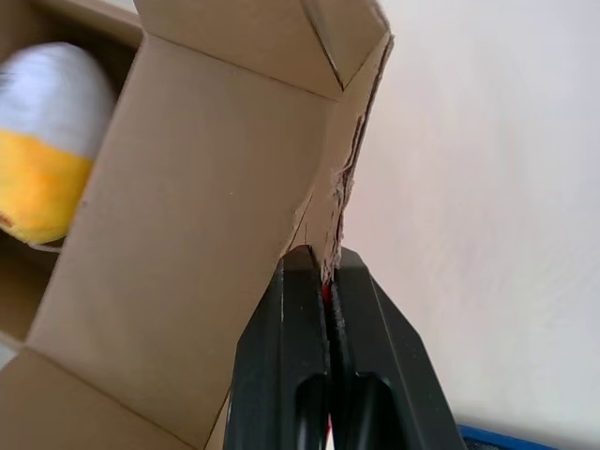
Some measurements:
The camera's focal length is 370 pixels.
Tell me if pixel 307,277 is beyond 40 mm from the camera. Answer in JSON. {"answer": true}
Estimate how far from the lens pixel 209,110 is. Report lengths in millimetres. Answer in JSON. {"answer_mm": 142}
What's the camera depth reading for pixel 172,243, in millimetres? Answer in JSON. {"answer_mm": 141}
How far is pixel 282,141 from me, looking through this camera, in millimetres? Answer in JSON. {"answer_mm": 137}
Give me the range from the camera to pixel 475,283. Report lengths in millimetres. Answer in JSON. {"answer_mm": 177}
